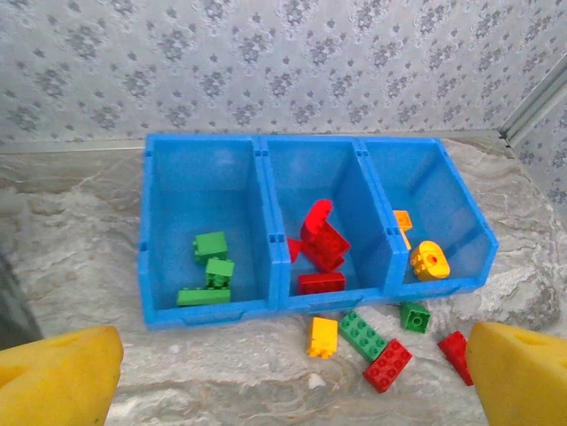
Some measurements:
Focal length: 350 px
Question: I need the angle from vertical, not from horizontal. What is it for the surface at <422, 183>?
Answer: 3°

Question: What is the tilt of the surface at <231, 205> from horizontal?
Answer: 2°

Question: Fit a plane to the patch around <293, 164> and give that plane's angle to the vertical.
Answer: 3°

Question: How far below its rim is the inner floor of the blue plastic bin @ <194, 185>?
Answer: 11.0 centimeters

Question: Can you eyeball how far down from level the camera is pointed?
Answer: 54°

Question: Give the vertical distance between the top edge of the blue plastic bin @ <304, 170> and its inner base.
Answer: 10.9 centimeters

